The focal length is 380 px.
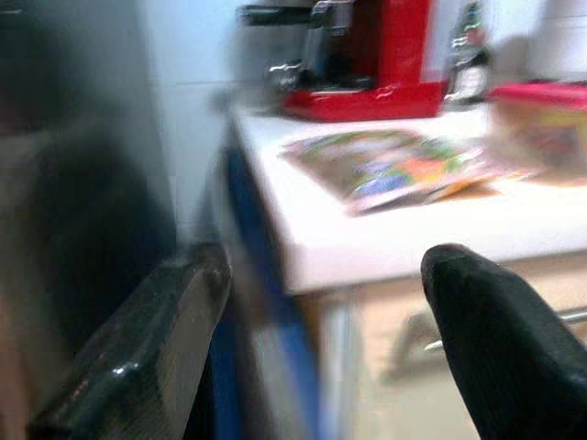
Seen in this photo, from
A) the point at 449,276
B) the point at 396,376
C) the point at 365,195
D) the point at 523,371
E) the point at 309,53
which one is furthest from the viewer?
the point at 309,53

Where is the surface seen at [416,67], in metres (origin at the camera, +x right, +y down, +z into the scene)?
(0.185, -0.239, 0.565)

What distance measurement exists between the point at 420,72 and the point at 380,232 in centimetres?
43.0

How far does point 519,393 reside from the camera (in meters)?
0.062

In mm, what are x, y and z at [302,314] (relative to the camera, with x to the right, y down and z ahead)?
(5, 70, 284)

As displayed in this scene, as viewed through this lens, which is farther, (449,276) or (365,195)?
(365,195)

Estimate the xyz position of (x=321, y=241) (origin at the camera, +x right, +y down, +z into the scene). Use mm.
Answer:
(16, 12, 234)

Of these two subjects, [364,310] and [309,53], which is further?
[309,53]

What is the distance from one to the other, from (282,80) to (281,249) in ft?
1.517

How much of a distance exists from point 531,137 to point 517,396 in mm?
293

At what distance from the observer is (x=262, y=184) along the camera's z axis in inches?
12.48

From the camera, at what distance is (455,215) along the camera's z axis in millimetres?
246

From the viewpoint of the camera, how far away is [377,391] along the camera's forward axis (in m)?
0.327

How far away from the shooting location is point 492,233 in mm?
263

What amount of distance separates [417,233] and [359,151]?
4.02 inches

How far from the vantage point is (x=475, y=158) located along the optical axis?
12.14 inches

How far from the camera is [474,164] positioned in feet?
0.970

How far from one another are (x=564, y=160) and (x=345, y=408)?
10.65 inches

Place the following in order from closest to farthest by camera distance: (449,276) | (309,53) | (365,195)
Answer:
(449,276), (365,195), (309,53)

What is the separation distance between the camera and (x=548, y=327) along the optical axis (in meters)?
0.062

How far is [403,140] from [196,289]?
30.8 cm

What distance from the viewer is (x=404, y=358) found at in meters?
0.314

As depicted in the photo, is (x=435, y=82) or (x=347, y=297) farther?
(x=435, y=82)
